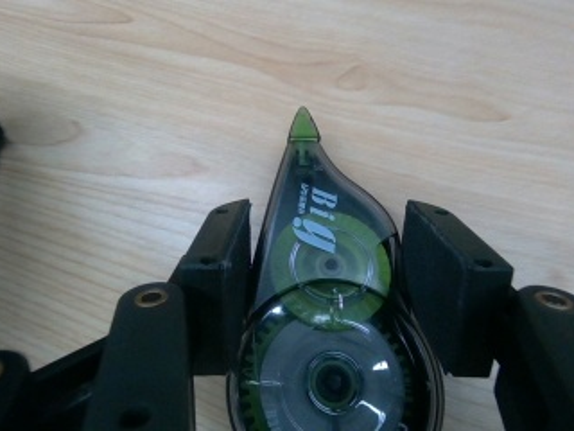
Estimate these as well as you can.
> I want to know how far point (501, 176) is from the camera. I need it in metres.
~0.13 metres
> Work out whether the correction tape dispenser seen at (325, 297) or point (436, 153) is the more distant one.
point (436, 153)
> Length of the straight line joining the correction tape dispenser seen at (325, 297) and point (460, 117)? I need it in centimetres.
~10 centimetres
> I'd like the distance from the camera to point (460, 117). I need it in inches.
~6 inches
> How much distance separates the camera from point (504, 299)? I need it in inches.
~3 inches
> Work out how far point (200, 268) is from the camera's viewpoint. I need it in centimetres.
~7 centimetres
